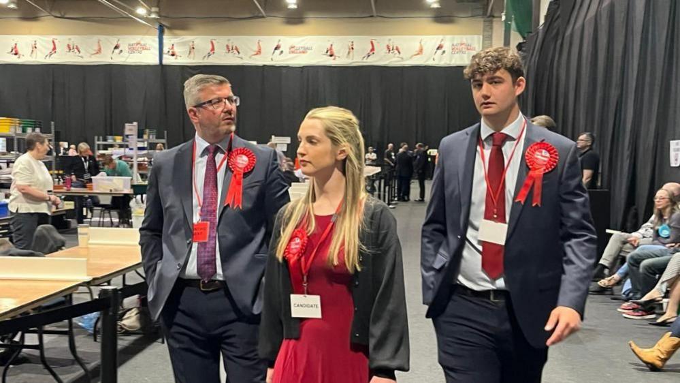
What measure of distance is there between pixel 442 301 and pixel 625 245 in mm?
5020

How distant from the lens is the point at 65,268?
328 cm

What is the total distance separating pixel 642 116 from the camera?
6660 millimetres

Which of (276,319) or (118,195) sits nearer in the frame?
(276,319)

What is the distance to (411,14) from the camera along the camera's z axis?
784 inches

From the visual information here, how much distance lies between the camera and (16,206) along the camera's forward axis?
21.3ft

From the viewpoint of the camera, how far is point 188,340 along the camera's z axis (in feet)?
6.61

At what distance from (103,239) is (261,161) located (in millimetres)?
3020

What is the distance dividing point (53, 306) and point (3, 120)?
26.4ft

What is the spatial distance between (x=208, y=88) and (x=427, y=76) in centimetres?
1837

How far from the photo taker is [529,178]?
6.12 ft

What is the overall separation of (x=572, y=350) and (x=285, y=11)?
1765 cm

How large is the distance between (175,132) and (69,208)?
1228 centimetres

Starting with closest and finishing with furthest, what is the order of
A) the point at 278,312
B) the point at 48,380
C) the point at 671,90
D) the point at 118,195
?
the point at 278,312 → the point at 48,380 → the point at 671,90 → the point at 118,195

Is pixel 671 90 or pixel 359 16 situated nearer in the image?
pixel 671 90

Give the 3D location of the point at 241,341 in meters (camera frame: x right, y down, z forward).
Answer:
(-0.31, 0.47, 1.99)

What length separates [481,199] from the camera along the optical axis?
1.95m

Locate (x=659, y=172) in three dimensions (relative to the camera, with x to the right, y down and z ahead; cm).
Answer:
(323, -20, 641)

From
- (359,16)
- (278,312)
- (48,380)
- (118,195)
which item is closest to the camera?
(278,312)

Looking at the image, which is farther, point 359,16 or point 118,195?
point 359,16

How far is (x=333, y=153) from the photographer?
1.68 metres

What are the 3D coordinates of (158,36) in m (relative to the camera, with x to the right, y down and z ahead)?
(-5.87, -5.02, 20.55)

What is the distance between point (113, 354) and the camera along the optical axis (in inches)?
110
